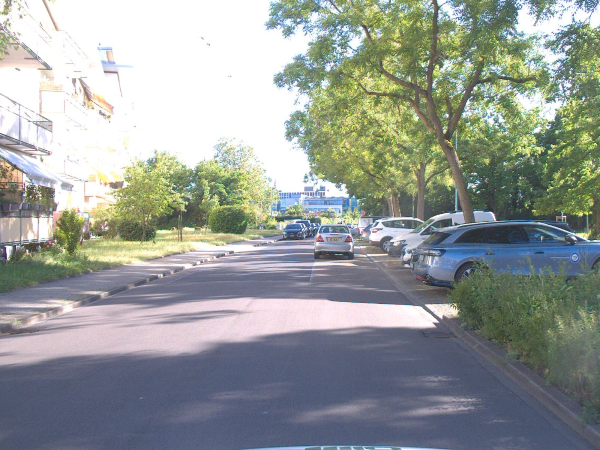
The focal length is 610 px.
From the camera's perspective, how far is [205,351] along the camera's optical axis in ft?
25.0

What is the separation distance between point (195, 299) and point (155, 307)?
1.21 metres

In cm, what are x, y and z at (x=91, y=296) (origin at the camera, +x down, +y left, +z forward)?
(154, 473, 1391)

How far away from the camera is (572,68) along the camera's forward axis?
30.6ft

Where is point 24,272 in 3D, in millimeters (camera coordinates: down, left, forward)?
(1173, 7073, 15826)

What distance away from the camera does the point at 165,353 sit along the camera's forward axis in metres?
7.47

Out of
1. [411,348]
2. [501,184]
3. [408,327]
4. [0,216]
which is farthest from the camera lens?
[501,184]

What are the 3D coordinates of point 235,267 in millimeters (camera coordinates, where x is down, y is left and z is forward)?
(1524, 2391, 22674)

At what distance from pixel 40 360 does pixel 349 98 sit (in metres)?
19.5

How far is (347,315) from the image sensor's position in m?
10.9

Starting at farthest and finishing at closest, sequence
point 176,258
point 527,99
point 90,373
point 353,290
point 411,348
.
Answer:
point 176,258, point 527,99, point 353,290, point 411,348, point 90,373

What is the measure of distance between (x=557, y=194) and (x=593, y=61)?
3350 cm

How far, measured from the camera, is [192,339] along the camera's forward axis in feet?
27.7

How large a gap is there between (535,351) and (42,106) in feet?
91.2

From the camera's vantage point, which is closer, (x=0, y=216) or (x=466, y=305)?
(x=466, y=305)

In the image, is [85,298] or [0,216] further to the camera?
[0,216]

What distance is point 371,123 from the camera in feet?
105

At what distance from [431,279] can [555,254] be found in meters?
2.60

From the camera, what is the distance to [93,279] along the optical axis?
57.9ft

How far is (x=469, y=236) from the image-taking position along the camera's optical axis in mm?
13268

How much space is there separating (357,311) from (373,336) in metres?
2.43

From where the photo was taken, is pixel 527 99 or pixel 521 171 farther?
pixel 521 171

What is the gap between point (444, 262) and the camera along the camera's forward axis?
13050 millimetres
